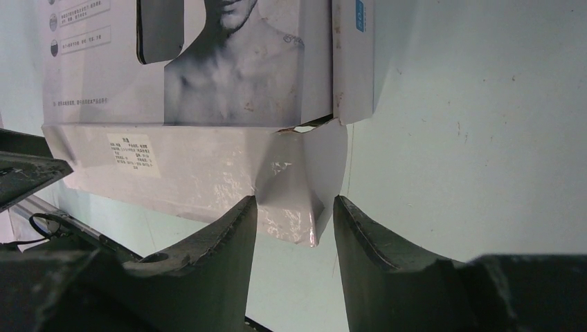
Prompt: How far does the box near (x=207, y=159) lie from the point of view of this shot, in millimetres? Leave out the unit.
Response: 158

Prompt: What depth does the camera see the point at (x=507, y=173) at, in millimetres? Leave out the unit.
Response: 176

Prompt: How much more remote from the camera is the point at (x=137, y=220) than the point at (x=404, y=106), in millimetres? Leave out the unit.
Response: 199

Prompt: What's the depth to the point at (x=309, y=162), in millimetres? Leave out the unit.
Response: 133

